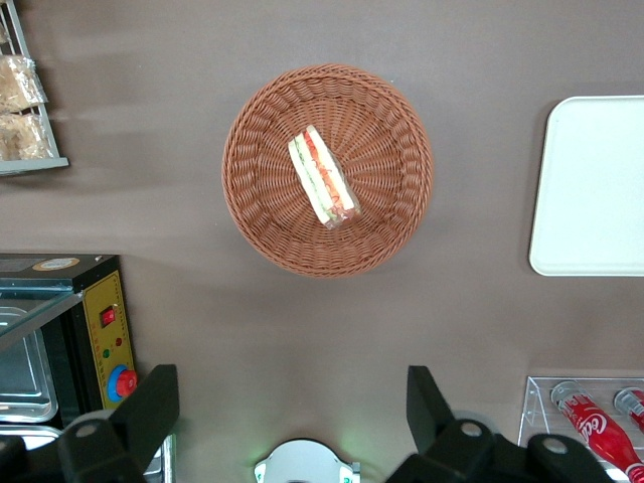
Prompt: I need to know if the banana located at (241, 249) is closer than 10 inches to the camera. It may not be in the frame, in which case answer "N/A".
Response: N/A

Prompt: If you measured straight from the spot at pixel (195, 177) to the sandwich located at (323, 178) with a ruler, what would you get? It may not be in the frame, in which case answer "N/A".
Response: about 9.0 inches

Prompt: Estimate depth: the basket located at (252, 216). It may not be in the frame, in which case answer "N/A".
Response: about 23.0 inches

